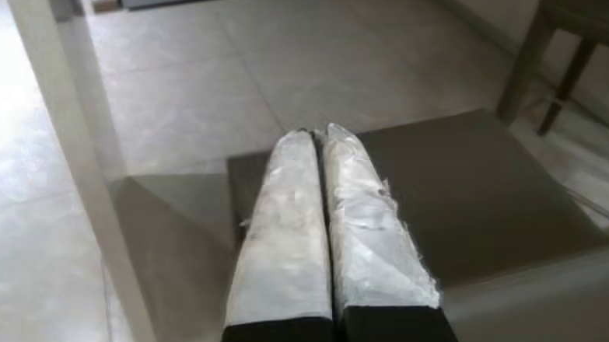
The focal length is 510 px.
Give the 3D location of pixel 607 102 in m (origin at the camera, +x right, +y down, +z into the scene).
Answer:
(0.928, -0.212, 1.614)

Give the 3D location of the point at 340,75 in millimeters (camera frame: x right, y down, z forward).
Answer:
(125, -350, 1872)

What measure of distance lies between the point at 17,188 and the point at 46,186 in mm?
81

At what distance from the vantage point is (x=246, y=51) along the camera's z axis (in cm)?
197.9

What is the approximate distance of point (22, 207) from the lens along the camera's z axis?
1.325m

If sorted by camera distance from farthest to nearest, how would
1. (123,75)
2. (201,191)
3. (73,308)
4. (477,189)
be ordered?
(123,75) > (201,191) > (73,308) > (477,189)

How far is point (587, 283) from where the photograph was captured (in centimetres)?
29.4

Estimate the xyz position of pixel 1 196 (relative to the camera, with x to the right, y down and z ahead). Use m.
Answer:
(-0.846, 0.070, 1.351)

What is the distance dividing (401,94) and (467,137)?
1.107m

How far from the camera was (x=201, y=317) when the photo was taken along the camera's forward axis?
111.5 centimetres

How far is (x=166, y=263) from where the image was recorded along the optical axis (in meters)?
1.218

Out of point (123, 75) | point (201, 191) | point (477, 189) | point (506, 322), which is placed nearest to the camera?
point (506, 322)

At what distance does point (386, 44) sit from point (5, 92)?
144.8cm

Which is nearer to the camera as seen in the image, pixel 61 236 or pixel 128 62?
pixel 61 236

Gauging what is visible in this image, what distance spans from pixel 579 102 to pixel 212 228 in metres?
1.288

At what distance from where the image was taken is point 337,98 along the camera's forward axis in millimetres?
1769

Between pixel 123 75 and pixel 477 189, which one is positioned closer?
pixel 477 189

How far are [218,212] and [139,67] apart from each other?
82.4 cm

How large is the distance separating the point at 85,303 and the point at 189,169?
49.4 centimetres

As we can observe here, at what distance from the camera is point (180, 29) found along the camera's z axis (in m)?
2.089

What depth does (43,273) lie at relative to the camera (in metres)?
1.172

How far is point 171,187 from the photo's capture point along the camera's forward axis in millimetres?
1408

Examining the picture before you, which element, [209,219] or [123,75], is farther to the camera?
[123,75]
